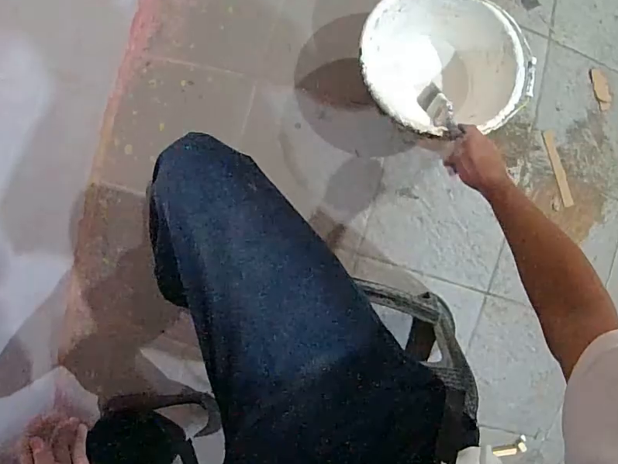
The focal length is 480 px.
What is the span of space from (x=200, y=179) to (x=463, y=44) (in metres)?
0.700

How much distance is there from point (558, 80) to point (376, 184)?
20.08 inches

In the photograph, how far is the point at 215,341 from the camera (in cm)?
47.7

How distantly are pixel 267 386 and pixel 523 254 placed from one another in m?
0.313

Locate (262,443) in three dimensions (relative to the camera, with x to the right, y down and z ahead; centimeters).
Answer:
(-4.5, 21.4, 44.6)

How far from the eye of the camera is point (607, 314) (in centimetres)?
36.9

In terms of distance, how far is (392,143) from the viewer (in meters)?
0.970

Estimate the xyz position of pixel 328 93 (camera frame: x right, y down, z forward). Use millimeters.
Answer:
(42, -291, 972)

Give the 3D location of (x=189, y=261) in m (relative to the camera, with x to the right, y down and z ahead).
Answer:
(-0.120, 0.030, 0.467)

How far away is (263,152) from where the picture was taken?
99.6cm

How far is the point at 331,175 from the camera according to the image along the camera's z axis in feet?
3.212

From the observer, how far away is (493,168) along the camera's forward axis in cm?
61.1

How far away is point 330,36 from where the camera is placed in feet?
3.183

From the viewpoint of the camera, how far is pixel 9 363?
81.0 centimetres

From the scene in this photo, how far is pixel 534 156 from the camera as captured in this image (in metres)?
0.961
